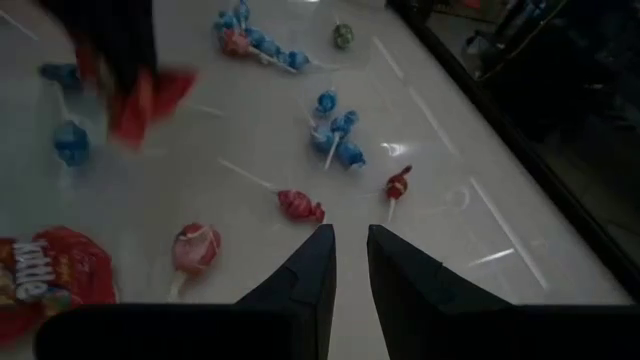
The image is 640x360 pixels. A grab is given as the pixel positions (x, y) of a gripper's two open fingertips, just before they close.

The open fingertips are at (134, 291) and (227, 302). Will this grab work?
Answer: No

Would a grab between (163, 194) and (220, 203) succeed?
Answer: No

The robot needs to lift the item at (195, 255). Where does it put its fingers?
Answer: [[153, 258], [236, 257]]

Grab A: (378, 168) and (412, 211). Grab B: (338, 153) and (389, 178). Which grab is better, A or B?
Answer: A

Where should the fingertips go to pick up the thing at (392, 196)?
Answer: [[375, 178], [412, 194]]

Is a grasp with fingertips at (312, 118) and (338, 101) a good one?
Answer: Yes

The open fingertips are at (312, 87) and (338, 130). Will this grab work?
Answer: No

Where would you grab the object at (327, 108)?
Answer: [[307, 100], [341, 114]]

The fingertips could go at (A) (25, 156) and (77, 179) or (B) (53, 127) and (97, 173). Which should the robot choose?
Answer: B

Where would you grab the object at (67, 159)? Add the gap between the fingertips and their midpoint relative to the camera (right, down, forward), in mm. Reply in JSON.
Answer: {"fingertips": [[38, 142], [103, 159]], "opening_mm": 41, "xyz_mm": [-173, -21, 221]}

